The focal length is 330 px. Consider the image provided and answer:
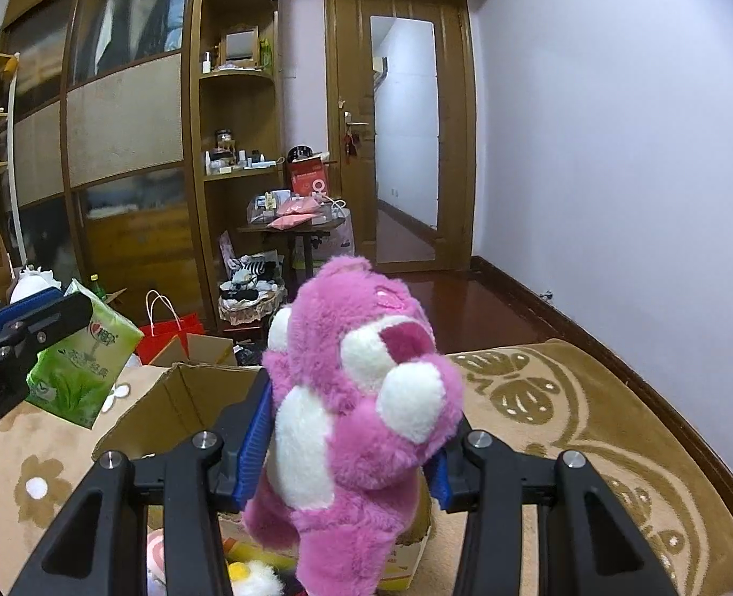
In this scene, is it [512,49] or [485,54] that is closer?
[512,49]

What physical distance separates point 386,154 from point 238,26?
113.8cm

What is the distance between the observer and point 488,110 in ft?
5.623

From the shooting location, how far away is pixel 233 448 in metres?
0.075

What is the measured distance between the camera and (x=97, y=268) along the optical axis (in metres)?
1.228

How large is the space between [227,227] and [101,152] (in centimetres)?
72.9

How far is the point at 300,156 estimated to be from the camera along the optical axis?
1.598 meters

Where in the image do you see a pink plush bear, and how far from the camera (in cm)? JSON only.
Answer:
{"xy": [360, 408], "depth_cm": 8.3}

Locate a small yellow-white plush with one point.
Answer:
(253, 589)

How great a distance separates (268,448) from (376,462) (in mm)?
39

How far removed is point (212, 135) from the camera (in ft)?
3.916

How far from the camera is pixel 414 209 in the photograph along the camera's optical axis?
6.654 feet

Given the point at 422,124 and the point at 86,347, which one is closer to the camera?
the point at 86,347

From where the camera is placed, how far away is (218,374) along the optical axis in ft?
0.937

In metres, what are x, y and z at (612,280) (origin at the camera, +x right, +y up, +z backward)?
(0.968, 0.062, -1.025)

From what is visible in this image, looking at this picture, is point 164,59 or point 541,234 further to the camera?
point 541,234

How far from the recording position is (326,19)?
1394mm

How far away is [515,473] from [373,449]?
0.036m

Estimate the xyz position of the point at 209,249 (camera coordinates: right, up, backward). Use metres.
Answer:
(-0.653, 0.202, -1.258)
